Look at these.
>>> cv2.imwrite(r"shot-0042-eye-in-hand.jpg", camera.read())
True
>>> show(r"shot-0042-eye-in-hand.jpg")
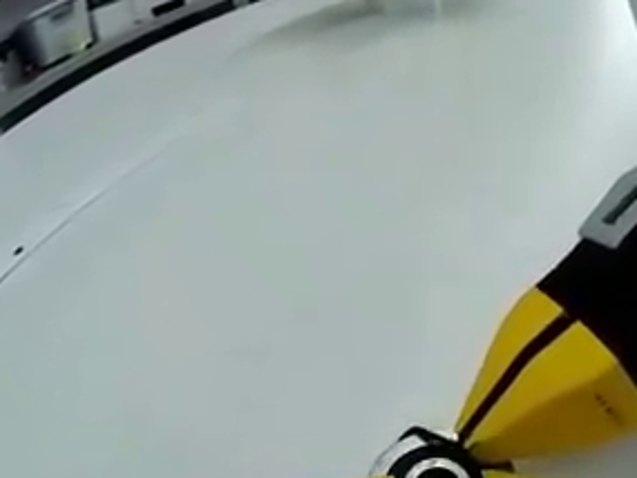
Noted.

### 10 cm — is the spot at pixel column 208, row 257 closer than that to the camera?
No.

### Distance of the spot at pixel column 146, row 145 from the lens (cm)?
The spot at pixel column 146, row 145 sits about 43.5 cm away.

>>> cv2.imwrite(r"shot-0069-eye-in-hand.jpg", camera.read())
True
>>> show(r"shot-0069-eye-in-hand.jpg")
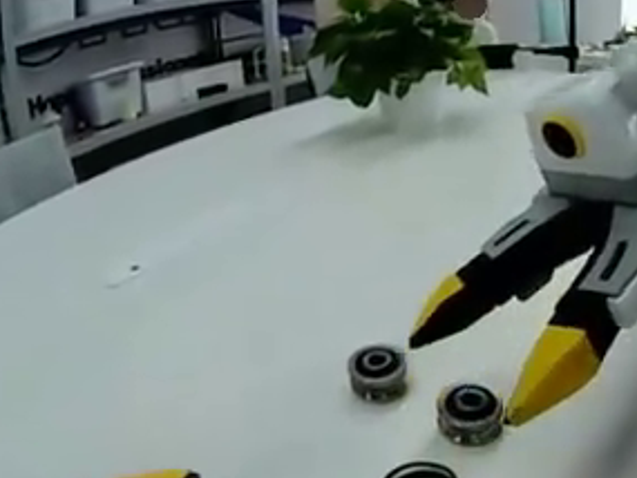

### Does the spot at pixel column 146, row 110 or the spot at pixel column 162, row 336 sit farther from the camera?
It would be the spot at pixel column 146, row 110.

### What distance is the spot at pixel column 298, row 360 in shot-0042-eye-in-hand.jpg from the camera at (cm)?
Approximately 18.9 cm.

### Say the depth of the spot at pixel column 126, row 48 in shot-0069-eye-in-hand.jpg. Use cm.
It's roughly 252.0 cm from the lens.

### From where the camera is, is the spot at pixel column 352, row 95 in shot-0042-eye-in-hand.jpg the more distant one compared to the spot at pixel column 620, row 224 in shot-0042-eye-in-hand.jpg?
Yes.

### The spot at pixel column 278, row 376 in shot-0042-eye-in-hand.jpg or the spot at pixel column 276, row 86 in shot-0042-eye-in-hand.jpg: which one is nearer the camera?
the spot at pixel column 278, row 376 in shot-0042-eye-in-hand.jpg

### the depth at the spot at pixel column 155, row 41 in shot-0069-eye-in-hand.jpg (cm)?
Roughly 264.4 cm from the viewpoint.

